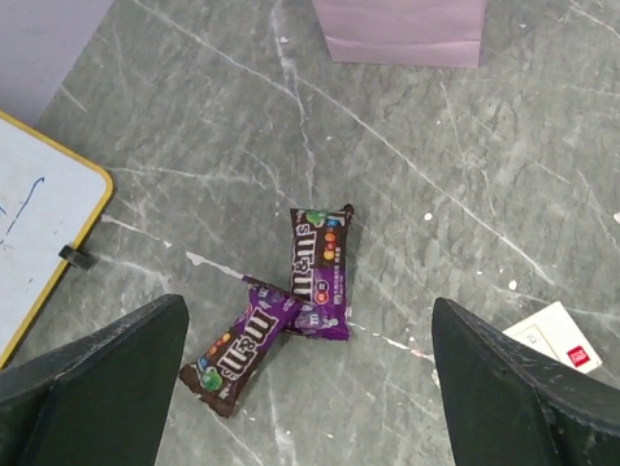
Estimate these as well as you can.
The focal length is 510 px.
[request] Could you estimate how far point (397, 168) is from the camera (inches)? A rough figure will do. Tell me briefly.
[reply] 19 inches from the camera.
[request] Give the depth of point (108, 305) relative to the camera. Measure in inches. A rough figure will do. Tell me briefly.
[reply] 20 inches, roughly.
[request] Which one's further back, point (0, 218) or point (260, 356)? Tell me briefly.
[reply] I think point (0, 218).
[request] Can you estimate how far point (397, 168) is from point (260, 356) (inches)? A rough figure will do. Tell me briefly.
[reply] I get 8 inches.
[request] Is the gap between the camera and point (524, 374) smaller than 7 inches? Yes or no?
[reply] Yes
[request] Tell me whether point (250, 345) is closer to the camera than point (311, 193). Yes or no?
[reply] Yes
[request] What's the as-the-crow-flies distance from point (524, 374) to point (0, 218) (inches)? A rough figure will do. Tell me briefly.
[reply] approx 21 inches
